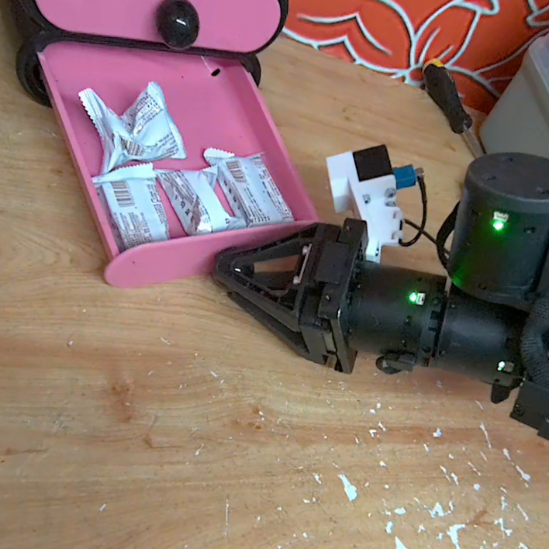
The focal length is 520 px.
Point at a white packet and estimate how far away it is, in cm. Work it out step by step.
Pixel: (138, 136)
Opposite edges: (97, 131), (170, 116)
Size in pixels = √((170 − 97)² + (131 − 116)²) = 75 px
Actual size ≈ 5.8 cm
Depth = focal length × actual size ÷ size in pixels = 520 × 5.8 ÷ 75 = 40.2 cm
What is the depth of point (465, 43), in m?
0.652
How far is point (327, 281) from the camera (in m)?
0.323
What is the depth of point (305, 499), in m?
0.350
